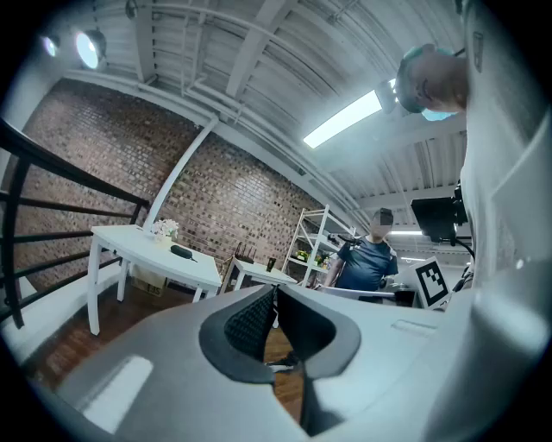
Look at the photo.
Q1. Could you estimate how far the case at 183,251 is from the camera (mm)?
A1. 763

Q2. i need the depth for the point at 210,135
Use mm.
A2. 1708

Q3. What depth does the camera see the point at 346,286 at (mm)?
A3. 896

Q4. Please report the distance between the lens and the point at 385,203. Use mm.
A4. 2344

Q5. Say the depth of the point at 172,152. Use mm.
A5. 1447

Q6. What distance is the point at 279,212 from the camera at (mm)?
A6. 2252

Q7. Say whether the point at 362,248 is located less than 2000 millimeters from the camera that shot this.
A7. yes

